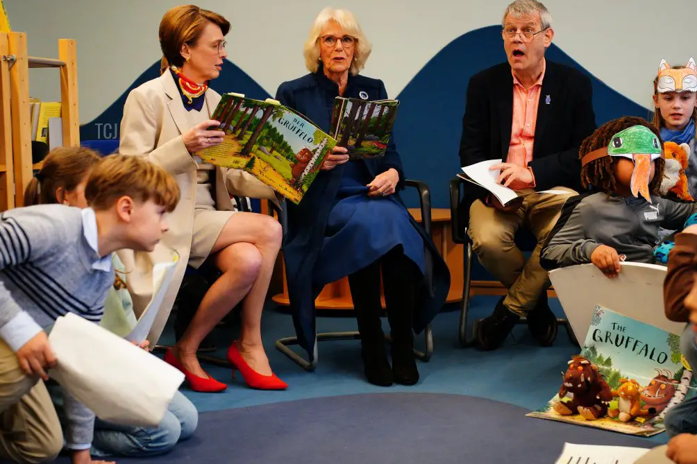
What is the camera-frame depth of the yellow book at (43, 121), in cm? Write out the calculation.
Opposite edges: (47, 101), (47, 142)
Physical size across the view ≈ 18.9 cm
Apparent size = 142 − 101 = 41 px
Focal length ≈ 880 px
Depth = focal length × physical size ÷ apparent size = 880 × 18.9 ÷ 41 = 405.7 cm
